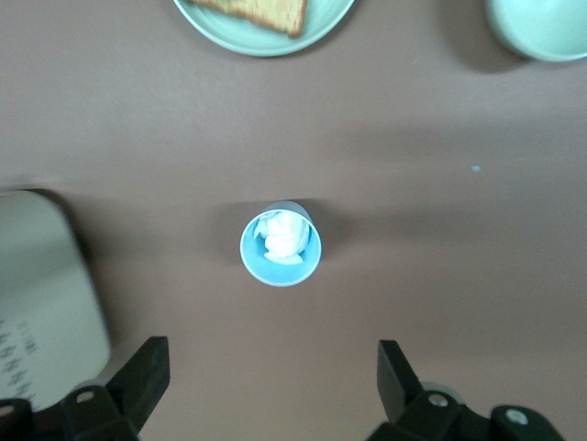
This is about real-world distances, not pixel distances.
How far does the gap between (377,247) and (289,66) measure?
0.731ft

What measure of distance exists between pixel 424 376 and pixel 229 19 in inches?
18.95

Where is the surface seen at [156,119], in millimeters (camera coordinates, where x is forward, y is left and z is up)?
(385, 152, 114)

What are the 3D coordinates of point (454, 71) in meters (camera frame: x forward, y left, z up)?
(0.363, -0.163, 0.157)

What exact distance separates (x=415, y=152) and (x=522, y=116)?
11.5cm

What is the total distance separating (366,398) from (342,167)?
315 millimetres

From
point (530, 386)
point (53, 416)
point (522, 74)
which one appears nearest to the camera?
point (53, 416)

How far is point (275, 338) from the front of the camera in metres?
0.459

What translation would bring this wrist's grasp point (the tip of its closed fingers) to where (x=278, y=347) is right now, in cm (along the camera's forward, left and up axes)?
(29.9, 1.3, -9.8)

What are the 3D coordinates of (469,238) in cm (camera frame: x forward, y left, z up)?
(41.4, -20.2, -1.6)

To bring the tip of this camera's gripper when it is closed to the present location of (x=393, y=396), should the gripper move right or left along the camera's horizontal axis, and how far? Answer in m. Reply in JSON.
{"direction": "right", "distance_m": 0.045}

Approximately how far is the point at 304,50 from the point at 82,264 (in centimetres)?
34.8

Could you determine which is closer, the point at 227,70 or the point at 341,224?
the point at 227,70

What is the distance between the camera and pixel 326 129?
0.383 metres

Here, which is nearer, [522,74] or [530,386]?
[522,74]

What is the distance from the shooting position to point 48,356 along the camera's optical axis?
0.349m

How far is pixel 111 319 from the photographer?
0.458 meters

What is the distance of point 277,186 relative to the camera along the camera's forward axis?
0.403 metres

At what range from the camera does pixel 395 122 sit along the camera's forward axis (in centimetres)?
37.9

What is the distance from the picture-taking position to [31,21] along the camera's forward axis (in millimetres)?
361

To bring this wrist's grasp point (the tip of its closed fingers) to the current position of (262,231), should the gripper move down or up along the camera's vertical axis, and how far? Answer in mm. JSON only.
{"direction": "up", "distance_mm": 54}

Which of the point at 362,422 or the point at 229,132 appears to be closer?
the point at 229,132

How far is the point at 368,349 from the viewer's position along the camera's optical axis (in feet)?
1.509

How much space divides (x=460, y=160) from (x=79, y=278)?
17.78 inches

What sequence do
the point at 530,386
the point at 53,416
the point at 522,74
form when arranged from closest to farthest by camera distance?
1. the point at 53,416
2. the point at 522,74
3. the point at 530,386

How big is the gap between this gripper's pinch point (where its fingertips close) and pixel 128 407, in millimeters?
65

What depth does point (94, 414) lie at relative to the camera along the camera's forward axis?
0.325 feet
